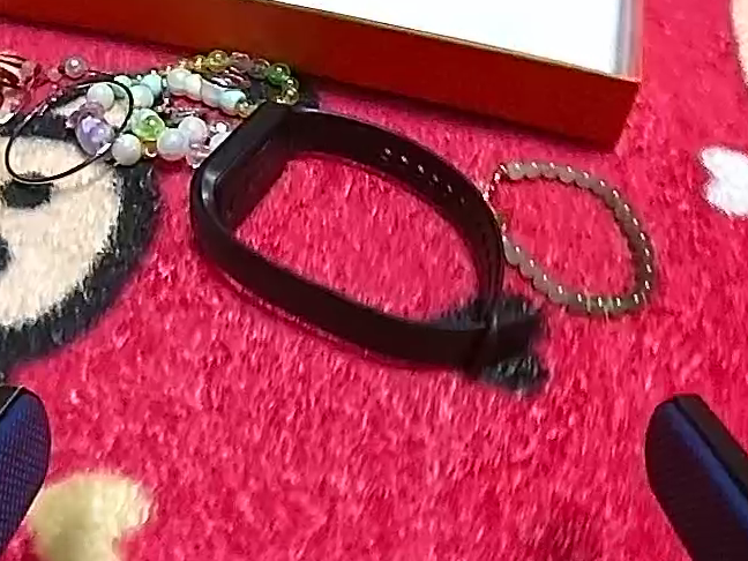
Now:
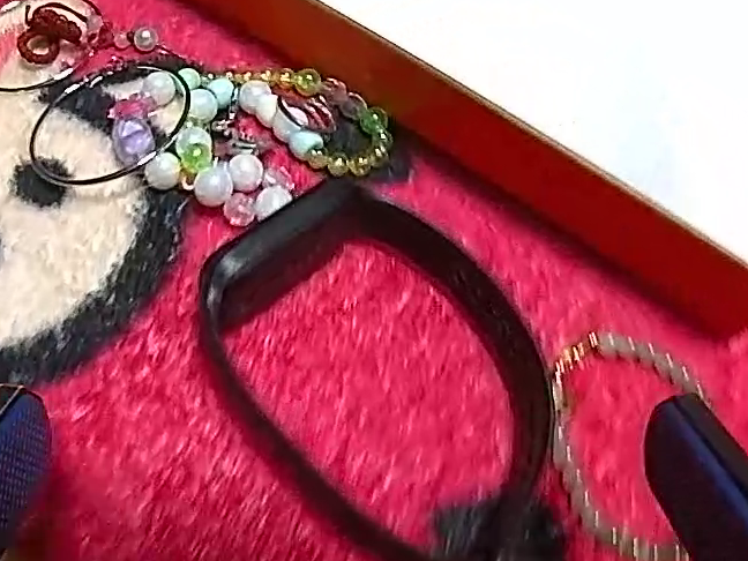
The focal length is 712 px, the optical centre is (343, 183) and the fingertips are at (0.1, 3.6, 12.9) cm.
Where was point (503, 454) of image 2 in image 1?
[468, 269]
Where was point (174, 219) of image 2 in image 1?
[147, 182]
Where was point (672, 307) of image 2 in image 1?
[558, 136]
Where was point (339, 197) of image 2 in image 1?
[278, 116]
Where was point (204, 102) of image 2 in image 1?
[143, 93]
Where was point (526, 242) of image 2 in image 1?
[427, 124]
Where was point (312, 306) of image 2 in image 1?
[279, 208]
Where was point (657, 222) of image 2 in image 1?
[529, 65]
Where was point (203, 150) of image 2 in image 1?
[156, 121]
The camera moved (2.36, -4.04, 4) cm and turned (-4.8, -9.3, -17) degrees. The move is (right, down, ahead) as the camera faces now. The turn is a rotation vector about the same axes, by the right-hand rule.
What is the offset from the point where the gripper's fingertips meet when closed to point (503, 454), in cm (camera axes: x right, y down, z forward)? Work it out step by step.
Same point in image 1: (468, 269)
Lens distortion: too large to triangulate
Depth ≈ 15.0 cm
Right of the camera ≈ 3.6 cm
Down from the camera ≈ 6.1 cm
From the fingertips = (right, down, depth) − fingertips = (3.6, 6.1, 15.0) − (0.1, 3.6, 12.9) = (3.5, 2.5, 2.1) cm
Between the fingers? no
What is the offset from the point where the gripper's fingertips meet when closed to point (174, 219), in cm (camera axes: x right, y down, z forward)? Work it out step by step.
Same point in image 1: (147, 182)
Lens distortion: small
Without the rotation = (147, 182) rotated by (4.8, 9.3, 17) degrees = (282, 85)
Shift in y = 85 − 219 = -134 px
Pixels from centre = 85 − 183 = -98 px
Depth = (focal length × move down − pixels from centre × move ahead) / shift = (712 × (-4.04) − (-98) × 4) / (-134) = (-2876.48 − (-392)) / (-134) = -2484.48 / (-134) = 18.5 cm
Right of the camera = (x − centre x) × depth / focal length = (174 − 343) × 18.5 / 712 = -4.4 cm
Down from the camera = (y − centre y) × depth / focal length = (219 − 183) × 18.5 / 712 = 0.9 cm
From the fingertips = (right, down, depth) − fingertips = (-4.4, 0.9, 18.5) − (0.1, 3.6, 12.9) = (-4.5, -2.7, 5.6) cm
Between the fingers? no
